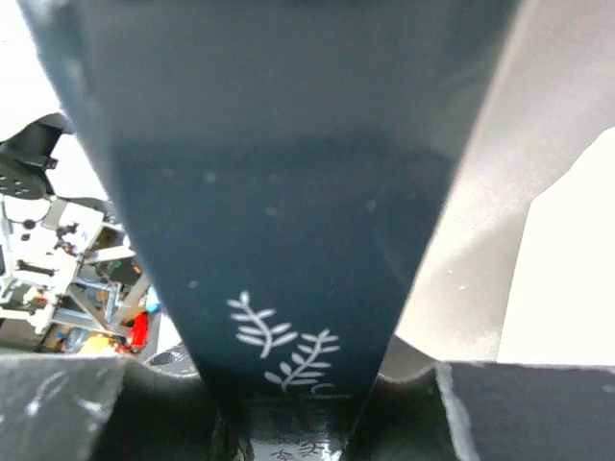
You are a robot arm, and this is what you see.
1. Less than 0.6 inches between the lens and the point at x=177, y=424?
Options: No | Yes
No
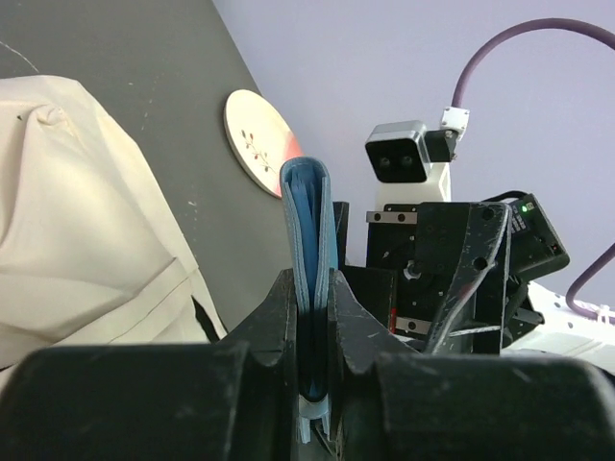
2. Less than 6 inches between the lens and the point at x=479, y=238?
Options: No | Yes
No
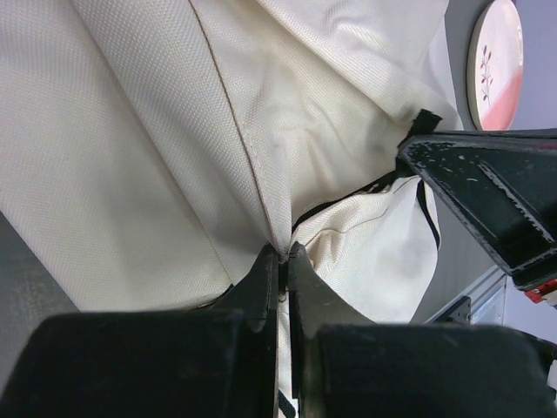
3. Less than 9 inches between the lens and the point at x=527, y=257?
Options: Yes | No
Yes
